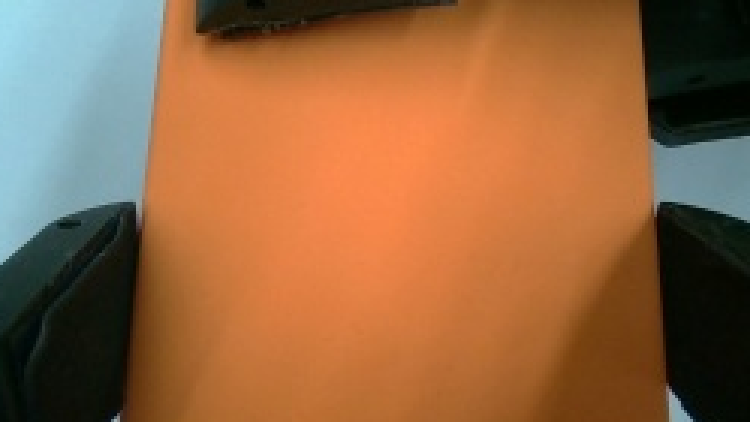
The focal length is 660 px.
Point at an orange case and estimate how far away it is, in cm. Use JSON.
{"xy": [393, 414], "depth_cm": 8.6}
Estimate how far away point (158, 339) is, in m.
0.088
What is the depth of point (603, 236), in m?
0.089
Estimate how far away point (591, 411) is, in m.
0.086
